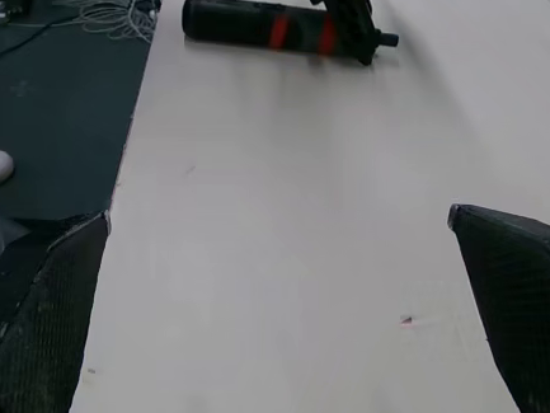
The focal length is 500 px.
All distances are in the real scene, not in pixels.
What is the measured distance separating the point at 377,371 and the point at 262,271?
0.075m

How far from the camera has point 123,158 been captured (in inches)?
12.14

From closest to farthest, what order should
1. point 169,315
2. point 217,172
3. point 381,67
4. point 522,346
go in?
point 522,346 < point 169,315 < point 217,172 < point 381,67

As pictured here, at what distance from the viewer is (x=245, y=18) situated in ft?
1.264

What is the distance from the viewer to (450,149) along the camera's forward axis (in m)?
0.351

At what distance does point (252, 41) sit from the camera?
1.295 feet

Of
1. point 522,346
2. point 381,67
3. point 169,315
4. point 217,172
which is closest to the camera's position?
point 522,346

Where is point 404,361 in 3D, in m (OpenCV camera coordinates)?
(0.062, 0.074, 0.251)

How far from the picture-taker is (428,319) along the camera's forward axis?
0.875 feet

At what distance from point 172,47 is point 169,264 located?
199 millimetres

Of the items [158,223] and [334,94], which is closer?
[158,223]

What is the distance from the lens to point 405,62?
40.6cm

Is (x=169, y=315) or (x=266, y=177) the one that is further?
(x=266, y=177)

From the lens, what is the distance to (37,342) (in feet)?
0.214

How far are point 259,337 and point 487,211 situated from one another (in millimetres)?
169

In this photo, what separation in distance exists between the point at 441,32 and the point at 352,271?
0.865 ft

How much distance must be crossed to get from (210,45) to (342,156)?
0.490ft

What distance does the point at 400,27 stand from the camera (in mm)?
436

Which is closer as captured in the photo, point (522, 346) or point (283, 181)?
point (522, 346)

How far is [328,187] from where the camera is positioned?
0.318m

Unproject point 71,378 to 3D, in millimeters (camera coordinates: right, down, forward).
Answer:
(-33, 28, 79)

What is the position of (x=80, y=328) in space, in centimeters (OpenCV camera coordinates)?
(-3.3, 2.1, 8.3)

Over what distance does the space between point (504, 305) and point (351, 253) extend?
0.655ft
